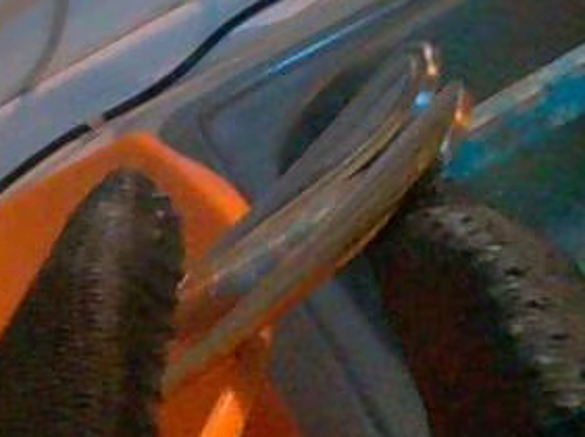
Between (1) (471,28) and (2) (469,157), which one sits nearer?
(2) (469,157)

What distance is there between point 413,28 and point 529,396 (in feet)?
1.213

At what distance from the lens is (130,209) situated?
89 millimetres

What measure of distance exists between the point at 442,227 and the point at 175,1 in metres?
0.419

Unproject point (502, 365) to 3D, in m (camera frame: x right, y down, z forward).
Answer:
(0.017, 0.012, 0.070)

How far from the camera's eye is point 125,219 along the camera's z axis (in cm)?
8.7

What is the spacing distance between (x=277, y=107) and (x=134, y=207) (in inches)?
12.52

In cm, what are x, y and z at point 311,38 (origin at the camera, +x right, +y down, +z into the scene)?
(0.9, -9.6, 44.7)

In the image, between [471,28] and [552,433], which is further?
[471,28]

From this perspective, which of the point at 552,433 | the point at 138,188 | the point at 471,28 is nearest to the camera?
the point at 552,433

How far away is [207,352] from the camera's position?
101 mm

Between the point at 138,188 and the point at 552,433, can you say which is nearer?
the point at 552,433

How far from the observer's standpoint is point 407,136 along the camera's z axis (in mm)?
100

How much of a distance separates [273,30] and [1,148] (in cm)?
17.2

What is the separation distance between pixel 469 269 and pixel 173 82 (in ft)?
1.371

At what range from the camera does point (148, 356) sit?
7.4cm

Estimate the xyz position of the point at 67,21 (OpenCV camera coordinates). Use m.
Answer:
(-0.127, -0.111, 0.463)

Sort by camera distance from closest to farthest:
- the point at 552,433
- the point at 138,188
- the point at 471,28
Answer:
the point at 552,433
the point at 138,188
the point at 471,28

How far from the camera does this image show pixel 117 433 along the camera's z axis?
0.065m

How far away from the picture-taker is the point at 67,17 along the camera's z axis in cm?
46.2

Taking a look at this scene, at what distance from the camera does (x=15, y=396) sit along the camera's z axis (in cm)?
6.5

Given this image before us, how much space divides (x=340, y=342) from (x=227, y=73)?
0.862ft

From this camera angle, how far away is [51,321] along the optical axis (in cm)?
7.1
